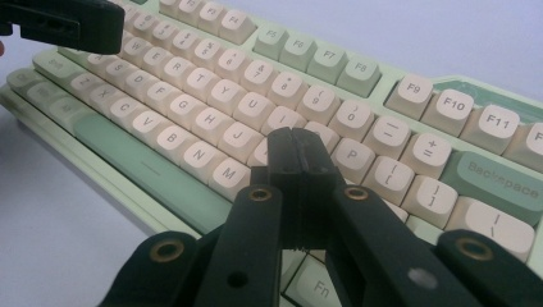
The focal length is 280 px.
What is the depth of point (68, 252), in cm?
14.5
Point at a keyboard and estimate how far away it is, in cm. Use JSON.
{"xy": [159, 114], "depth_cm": 15.2}
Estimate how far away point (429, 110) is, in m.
0.133
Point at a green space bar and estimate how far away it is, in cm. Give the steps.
Pixel: (200, 207)
Edge pixels: (140, 186), (161, 156)
Size in the image = √((161 − 140)² + (186 − 156)²) = 37 px
Physical size ≈ 1.7 cm
Distance from the camera = focal length × physical size ÷ size in the image = 280 × 1.7 ÷ 37 = 12.9 cm
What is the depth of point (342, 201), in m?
0.064
